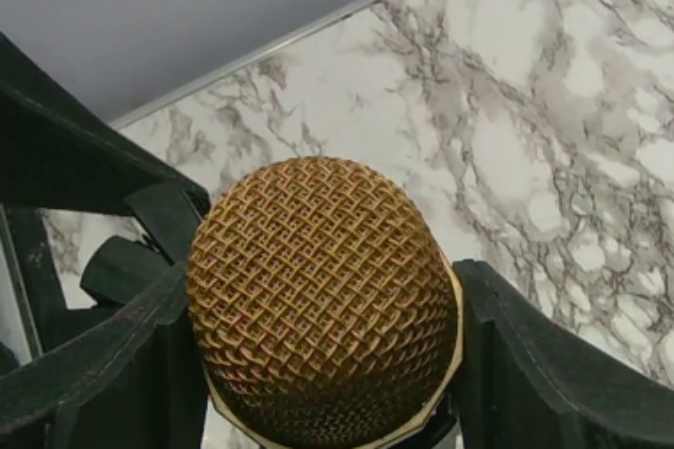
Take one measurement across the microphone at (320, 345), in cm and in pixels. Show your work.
Physical span ≈ 4.3 cm
Edges: (200, 351), (462, 340)
Apparent span = √((462 - 200)² + (351 - 340)²) = 262 px
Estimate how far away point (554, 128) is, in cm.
54.3
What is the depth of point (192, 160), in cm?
57.8
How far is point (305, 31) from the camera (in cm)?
64.5
